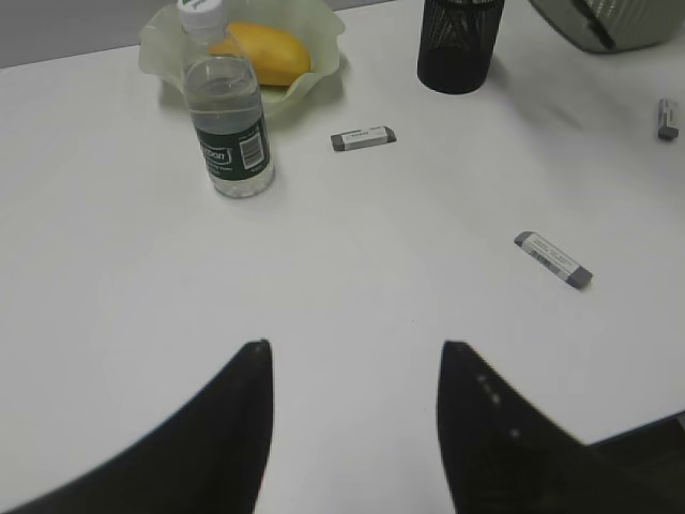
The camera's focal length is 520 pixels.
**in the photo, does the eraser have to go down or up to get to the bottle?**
up

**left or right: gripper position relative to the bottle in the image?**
right

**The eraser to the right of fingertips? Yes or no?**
Yes

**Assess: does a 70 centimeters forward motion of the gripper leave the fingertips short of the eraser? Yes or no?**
No

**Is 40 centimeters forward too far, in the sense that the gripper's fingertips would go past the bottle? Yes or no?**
Yes

